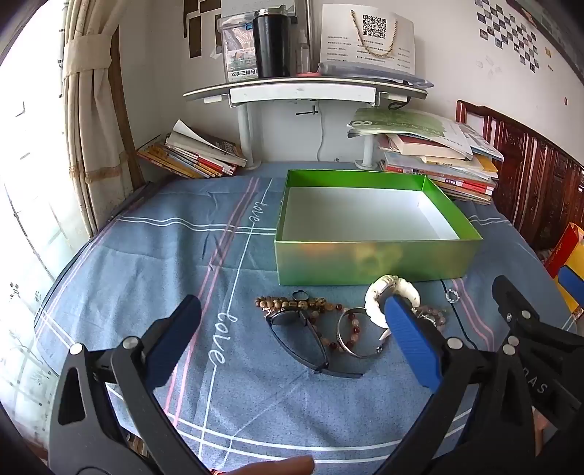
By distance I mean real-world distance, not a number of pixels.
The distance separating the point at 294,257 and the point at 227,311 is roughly 10.4 centimetres.
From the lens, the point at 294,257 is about 24.5 centimetres away.
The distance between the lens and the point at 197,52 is 46.6 centimetres.
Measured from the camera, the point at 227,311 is 24.9 centimetres away.
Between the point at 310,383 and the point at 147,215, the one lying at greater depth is the point at 147,215.
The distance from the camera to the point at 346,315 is 23.9 centimetres.
